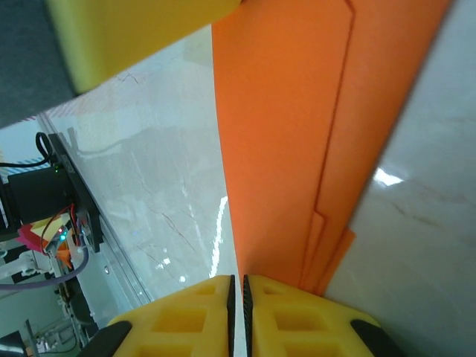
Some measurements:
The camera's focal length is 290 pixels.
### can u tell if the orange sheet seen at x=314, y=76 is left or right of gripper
Right

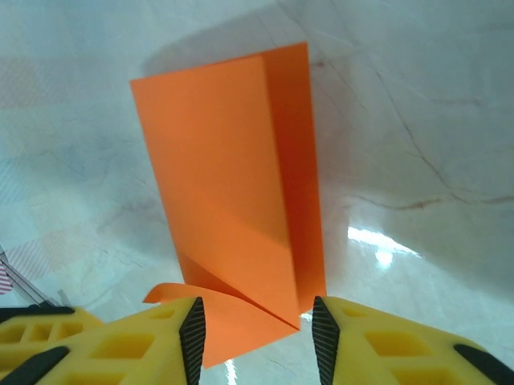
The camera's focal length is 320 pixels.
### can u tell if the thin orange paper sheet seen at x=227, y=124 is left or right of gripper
Left

